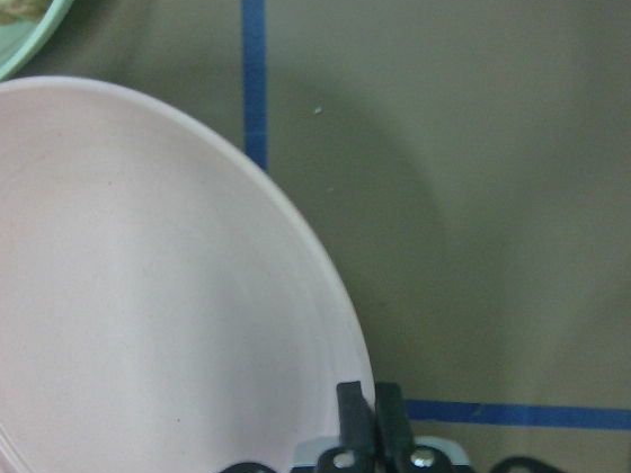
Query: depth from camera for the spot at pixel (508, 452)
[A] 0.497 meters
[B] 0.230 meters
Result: [B]
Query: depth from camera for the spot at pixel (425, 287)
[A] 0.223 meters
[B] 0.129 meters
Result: [A]
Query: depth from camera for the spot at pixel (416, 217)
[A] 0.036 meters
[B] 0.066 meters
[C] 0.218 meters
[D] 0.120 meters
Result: [C]
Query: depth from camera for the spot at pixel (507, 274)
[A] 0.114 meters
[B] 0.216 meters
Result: [B]
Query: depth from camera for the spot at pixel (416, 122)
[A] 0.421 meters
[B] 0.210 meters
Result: [B]
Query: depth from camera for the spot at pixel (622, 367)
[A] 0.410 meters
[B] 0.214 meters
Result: [B]
